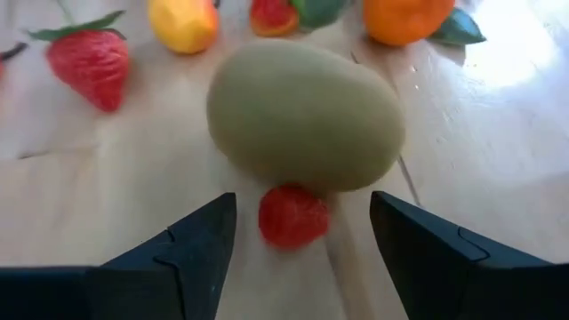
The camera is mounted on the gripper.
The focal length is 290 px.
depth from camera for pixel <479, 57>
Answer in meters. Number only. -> 0.157
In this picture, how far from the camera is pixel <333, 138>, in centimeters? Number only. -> 9.2
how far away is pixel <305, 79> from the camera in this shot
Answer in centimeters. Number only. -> 9.5
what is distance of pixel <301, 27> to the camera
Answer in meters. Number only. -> 0.157
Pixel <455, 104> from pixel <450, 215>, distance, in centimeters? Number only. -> 5.8
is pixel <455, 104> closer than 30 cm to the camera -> yes
